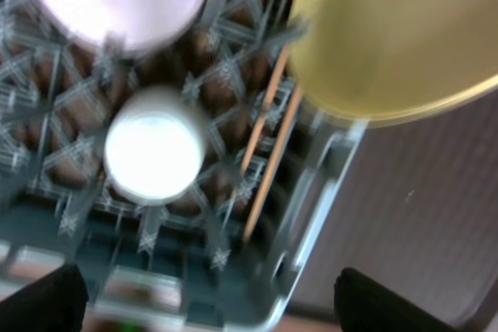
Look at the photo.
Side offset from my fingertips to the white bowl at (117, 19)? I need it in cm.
5.5 centimeters to the left to line up with the white bowl at (117, 19).
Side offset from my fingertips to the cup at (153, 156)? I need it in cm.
3.2 centimeters to the left to line up with the cup at (153, 156).
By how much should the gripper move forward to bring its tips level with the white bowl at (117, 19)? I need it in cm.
13.4 centimeters or so.
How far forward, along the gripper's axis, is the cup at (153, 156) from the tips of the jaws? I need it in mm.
Looks like 93 millimeters.
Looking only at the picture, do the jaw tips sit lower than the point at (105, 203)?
Yes.
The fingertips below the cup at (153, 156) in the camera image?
Yes.
